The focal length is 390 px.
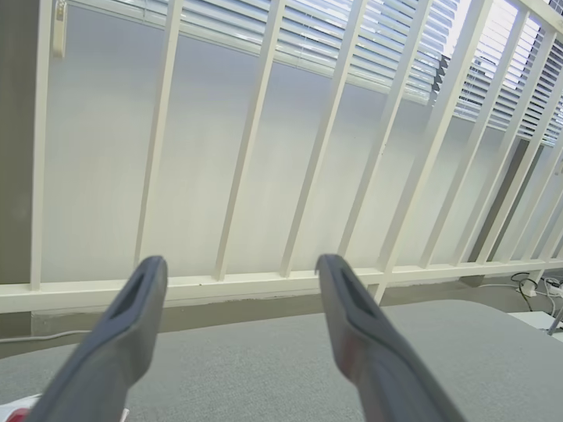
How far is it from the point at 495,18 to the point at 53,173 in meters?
1.180

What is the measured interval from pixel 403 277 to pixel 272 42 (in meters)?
0.840

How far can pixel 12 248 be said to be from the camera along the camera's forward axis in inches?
29.99

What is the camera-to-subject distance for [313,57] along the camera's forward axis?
0.865m

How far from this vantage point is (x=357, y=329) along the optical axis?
0.276 ft

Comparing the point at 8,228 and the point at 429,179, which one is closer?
the point at 8,228

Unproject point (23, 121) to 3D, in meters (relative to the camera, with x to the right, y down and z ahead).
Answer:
(-0.508, -0.180, 0.697)

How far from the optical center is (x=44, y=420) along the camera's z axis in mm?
55

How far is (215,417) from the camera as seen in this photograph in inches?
12.76

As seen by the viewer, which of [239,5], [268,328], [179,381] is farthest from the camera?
[239,5]

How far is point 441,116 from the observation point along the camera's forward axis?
3.595 ft

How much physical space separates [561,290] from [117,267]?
2100 millimetres

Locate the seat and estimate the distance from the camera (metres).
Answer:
(472, 394), 0.477 metres

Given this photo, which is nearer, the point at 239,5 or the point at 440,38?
the point at 239,5

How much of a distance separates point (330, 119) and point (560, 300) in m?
1.663

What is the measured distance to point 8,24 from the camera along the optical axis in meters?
0.629

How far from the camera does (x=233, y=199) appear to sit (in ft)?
2.759

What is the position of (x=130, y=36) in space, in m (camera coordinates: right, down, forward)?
(-0.286, -0.334, 0.710)
